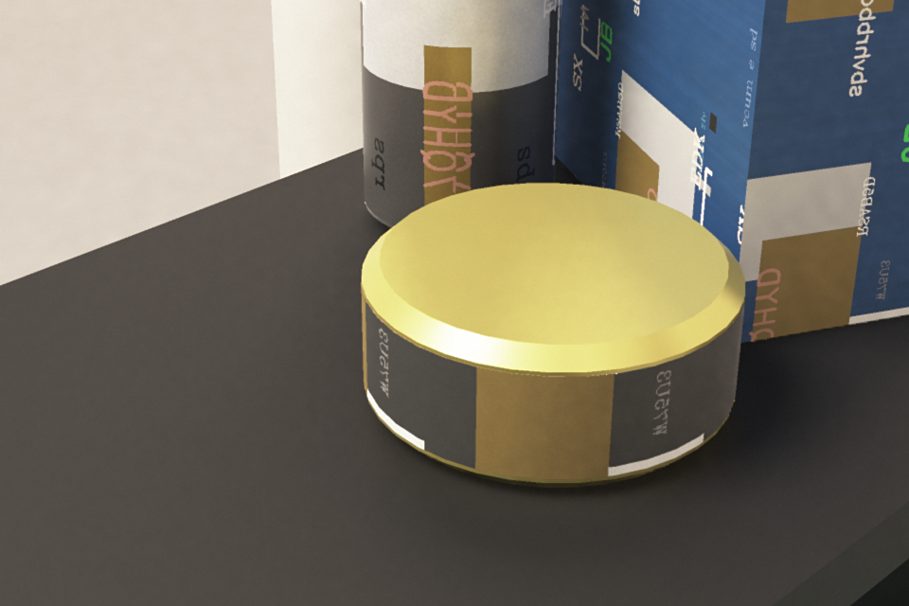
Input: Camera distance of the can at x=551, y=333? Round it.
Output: Approx. 34 cm
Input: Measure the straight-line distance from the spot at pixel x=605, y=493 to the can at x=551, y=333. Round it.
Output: Approx. 4 cm
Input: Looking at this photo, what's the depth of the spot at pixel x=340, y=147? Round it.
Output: Approx. 65 cm
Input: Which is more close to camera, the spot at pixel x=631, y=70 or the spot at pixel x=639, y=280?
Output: The spot at pixel x=639, y=280
